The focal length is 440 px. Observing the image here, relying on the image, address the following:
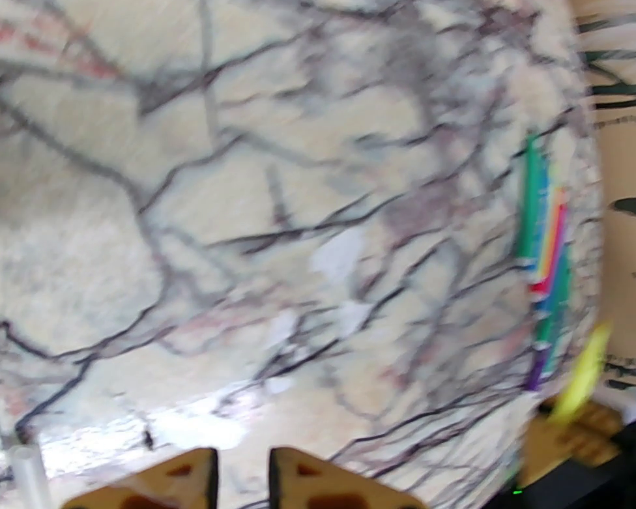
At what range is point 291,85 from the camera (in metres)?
0.203

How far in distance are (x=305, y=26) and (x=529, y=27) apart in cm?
31.1

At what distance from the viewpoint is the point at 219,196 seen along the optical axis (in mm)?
187

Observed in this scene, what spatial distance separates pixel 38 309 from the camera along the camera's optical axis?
144mm

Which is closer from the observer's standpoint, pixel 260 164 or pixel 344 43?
pixel 260 164

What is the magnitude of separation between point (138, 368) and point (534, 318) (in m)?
0.373

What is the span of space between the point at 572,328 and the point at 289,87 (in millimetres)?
484

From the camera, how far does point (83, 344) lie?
157mm

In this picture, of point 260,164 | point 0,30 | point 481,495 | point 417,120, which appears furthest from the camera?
point 481,495

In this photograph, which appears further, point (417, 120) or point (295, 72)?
point (417, 120)

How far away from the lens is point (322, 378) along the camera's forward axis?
0.765 ft

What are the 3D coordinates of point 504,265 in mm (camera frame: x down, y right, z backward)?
(10, 159, -340)

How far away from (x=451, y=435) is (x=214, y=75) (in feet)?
1.038

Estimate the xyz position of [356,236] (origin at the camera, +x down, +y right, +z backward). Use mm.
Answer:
(-9, 21, -236)

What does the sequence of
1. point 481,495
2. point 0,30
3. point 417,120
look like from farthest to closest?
point 481,495
point 417,120
point 0,30

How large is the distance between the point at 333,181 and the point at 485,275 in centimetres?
16.8

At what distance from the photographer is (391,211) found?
0.823 feet

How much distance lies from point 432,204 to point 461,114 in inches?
2.99

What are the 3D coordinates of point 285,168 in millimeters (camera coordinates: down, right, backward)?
(-41, -15, -205)

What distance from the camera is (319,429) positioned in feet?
0.778

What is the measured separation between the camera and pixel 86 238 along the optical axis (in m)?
0.154

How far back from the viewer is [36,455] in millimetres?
145

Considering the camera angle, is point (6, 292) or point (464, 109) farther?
point (464, 109)
